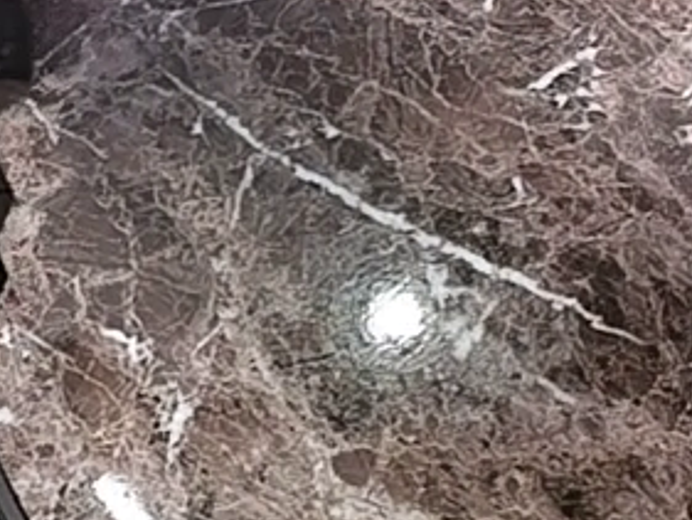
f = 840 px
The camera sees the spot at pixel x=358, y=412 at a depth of 33.1 cm.
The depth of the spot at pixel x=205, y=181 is 40.3 cm.
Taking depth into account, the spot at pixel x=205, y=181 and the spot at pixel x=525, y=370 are 17.9 cm apart.
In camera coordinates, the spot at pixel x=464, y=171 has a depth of 36.8 cm.
